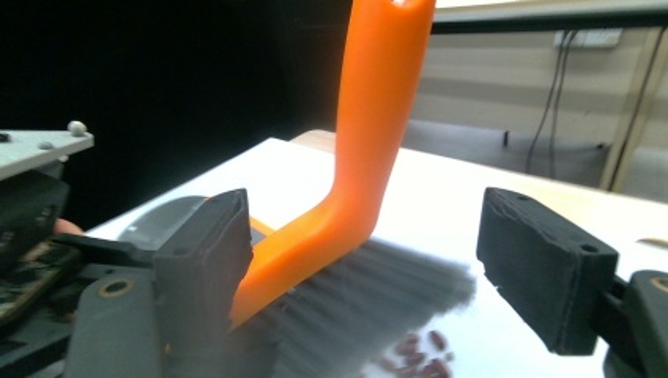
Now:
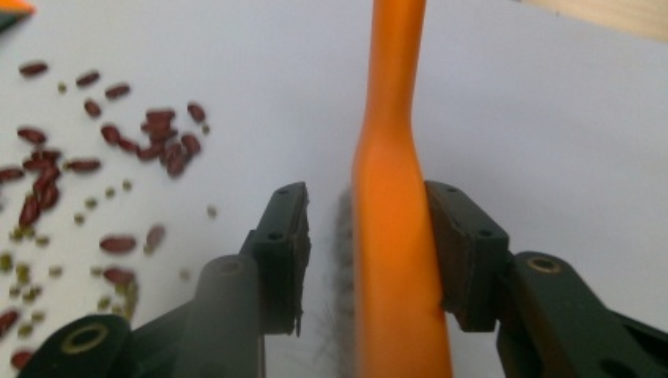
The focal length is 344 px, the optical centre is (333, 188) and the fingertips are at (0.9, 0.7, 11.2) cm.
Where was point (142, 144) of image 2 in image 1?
[397, 365]
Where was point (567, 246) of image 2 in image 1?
out of view
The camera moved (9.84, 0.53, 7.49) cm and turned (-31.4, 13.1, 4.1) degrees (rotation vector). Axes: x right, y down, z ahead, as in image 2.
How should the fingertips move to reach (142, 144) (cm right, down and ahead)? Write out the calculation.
Same point in image 1: (397, 365)
Lens distortion: small
Without the rotation = (397, 365) rotated by (31.4, -13.1, -4.1) degrees = (318, 160)
Shift in x = 318 - 142 = 176 px
Pixels from centre = 318 - 333 = -15 px
Depth = (focal length * move right - pixels from centre * move ahead) / shift = (344 * 9.84 - (-15) * 7.49) / 176 = (3384.96 - (-112.35)) / 176 = 3497.31 / 176 = 19.9 cm
Right of the camera = (x - centre x) * depth / focal length = (142 - 333) * 19.9 / 344 = -11.0 cm
Down from the camera = (y - centre y) * depth / focal length = (144 - 188) * 19.9 / 344 = -2.5 cm
From the fingertips = (right, down, depth) - fingertips = (-11.0, -2.5, 19.9) - (0.9, 0.7, 11.2) = (-11.9, -3.2, 8.7) cm
If I closed now, would that point be between the fingertips? no
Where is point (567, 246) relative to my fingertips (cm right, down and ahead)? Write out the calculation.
Same point in image 1: out of view, so can't triangulate
Depth by eye: about 16.1 cm
Right of the camera: about 11.1 cm
Down from the camera: about 2.8 cm
From the fingertips = (right, down, depth) - fingertips = (11.1, 2.8, 16.1) - (0.9, 0.7, 11.2) = (10.2, 2.1, 4.9) cm
If I closed now, would that point be between the fingertips? no
